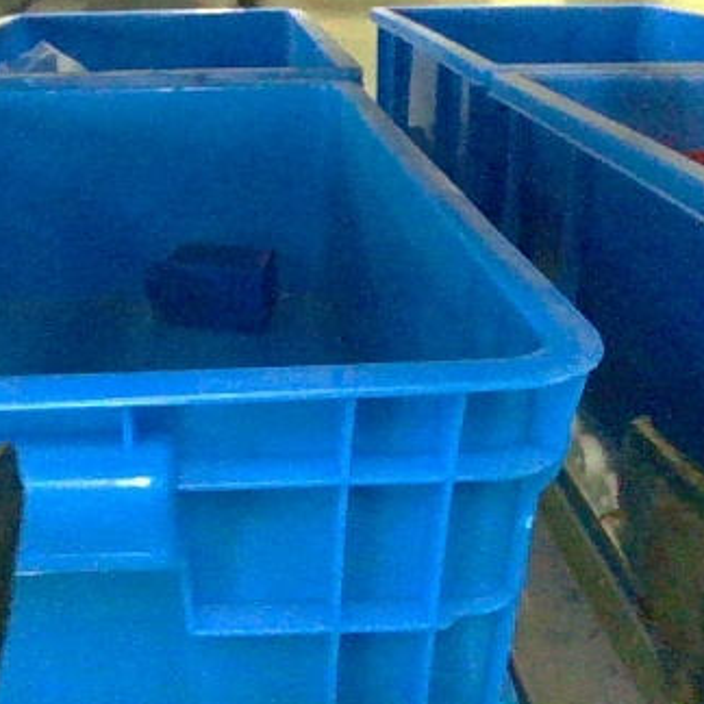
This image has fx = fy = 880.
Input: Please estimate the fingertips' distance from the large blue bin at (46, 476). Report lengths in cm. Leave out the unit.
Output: 11.8
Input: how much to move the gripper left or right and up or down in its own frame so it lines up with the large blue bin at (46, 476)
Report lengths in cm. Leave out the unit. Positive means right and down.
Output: [-5.3, 7.1]
